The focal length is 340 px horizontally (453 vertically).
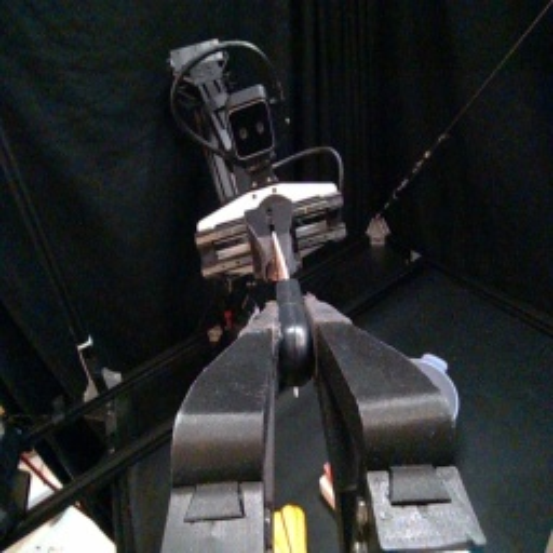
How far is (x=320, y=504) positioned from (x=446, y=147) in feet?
2.060

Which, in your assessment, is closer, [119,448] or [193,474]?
[193,474]

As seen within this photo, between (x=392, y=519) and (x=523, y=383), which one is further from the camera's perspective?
(x=523, y=383)

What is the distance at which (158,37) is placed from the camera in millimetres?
703

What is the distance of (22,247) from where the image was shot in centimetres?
71.4

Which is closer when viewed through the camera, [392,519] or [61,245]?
[392,519]

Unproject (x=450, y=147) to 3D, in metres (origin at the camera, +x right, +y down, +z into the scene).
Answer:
(0.387, -0.213, 0.757)

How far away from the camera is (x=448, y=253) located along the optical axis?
83.7cm

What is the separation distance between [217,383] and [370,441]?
3.7cm

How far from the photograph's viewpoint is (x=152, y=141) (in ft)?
2.453

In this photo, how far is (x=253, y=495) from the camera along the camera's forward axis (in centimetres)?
6.9

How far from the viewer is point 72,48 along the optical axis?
2.146ft

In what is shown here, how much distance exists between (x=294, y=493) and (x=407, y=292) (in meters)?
0.453

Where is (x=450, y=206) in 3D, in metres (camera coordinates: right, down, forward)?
(0.406, -0.120, 0.795)

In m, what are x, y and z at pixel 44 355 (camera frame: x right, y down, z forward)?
(-0.538, 0.140, 0.773)

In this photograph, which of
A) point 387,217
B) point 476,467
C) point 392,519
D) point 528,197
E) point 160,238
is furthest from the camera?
point 387,217

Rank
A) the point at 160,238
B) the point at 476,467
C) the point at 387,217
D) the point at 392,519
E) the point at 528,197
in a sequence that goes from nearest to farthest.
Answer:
the point at 392,519 → the point at 476,467 → the point at 528,197 → the point at 160,238 → the point at 387,217

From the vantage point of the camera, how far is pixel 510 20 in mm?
590

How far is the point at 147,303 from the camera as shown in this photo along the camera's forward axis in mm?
834

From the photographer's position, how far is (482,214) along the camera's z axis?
0.725 metres

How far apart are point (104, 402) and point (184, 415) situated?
31.84 inches

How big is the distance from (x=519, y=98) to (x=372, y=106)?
37.0 centimetres

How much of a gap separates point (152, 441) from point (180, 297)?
292mm
